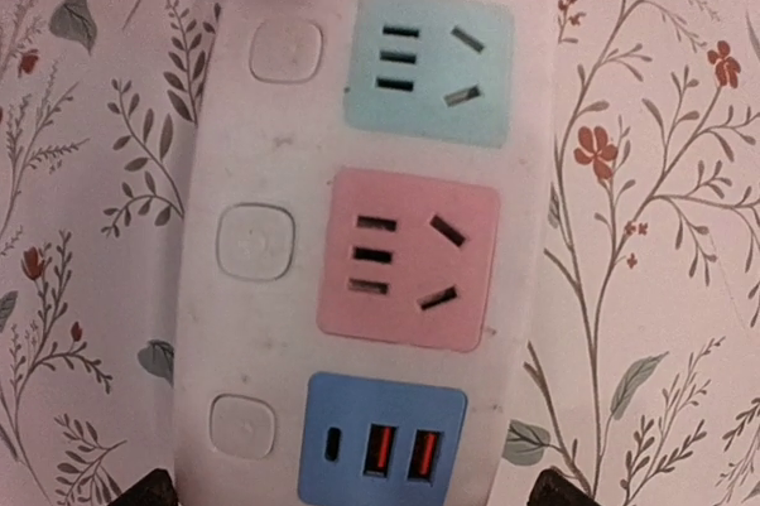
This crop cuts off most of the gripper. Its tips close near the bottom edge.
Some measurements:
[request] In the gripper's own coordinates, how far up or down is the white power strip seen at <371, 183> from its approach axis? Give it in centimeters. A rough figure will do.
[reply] 7 centimeters up
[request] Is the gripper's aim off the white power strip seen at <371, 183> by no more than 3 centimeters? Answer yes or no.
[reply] no
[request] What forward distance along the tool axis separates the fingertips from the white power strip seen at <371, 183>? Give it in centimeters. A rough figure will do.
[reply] 2 centimeters
